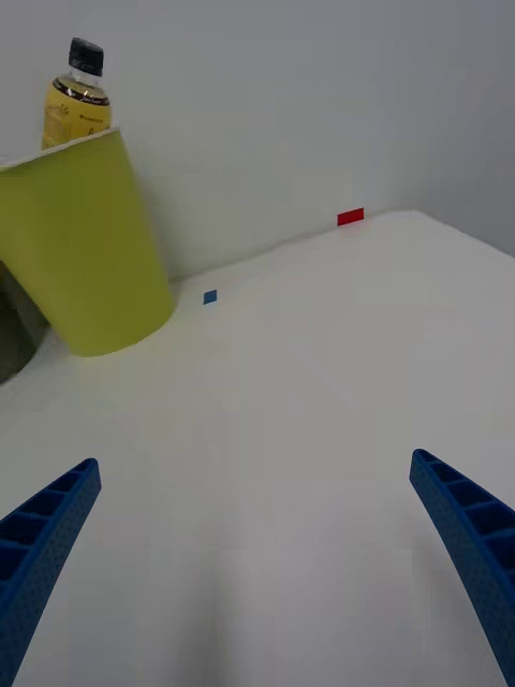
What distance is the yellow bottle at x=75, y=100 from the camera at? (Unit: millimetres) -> 413
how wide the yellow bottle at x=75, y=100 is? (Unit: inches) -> 2.2
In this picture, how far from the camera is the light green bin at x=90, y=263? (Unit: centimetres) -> 47.0
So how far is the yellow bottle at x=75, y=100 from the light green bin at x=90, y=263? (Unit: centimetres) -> 16.2
